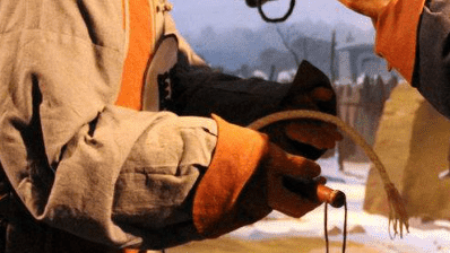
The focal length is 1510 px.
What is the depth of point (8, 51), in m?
2.156
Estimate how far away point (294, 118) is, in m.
2.417
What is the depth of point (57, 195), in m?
2.088
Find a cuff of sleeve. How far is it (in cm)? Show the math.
Position in the image: (228, 181)
Edges: (214, 236), (243, 127)
Size in the image = √((243 - 214)² + (236 - 127)²) = 113 px
Actual size ≈ 16.1 cm
Depth = focal length × actual size / size in the image = 1510 × 16.1 / 113 = 215.1 cm
